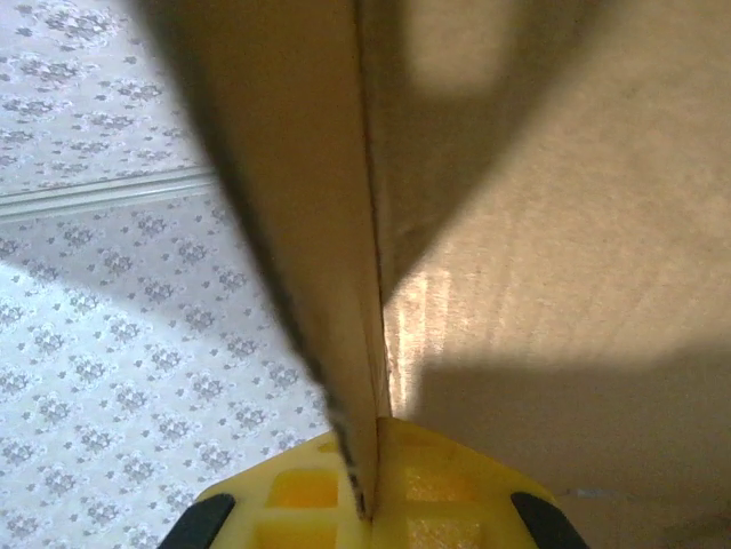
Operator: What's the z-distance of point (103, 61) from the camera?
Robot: 45.2 cm or so.
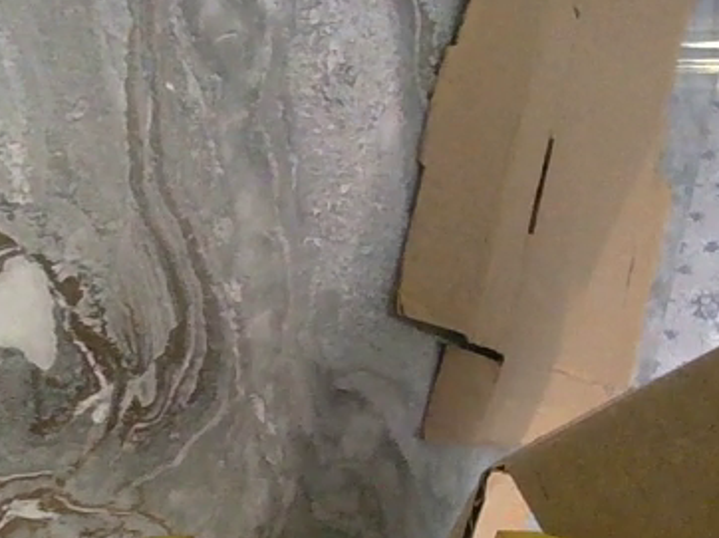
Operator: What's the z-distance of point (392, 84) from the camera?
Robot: 22.5 cm or so.
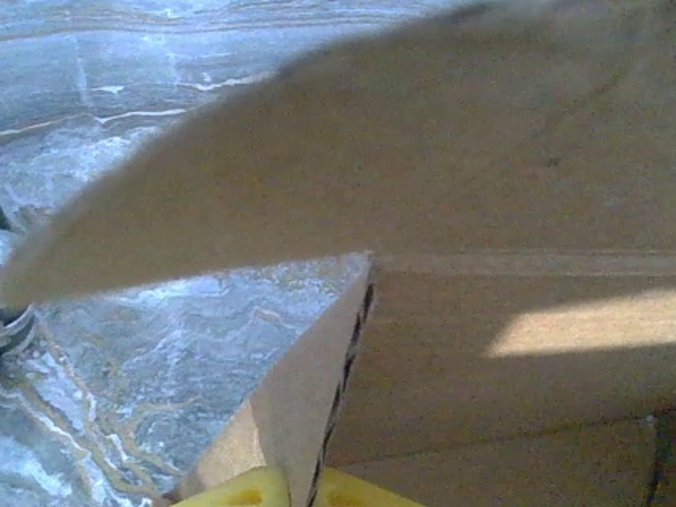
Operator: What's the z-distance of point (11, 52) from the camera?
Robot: 24.2 cm or so.
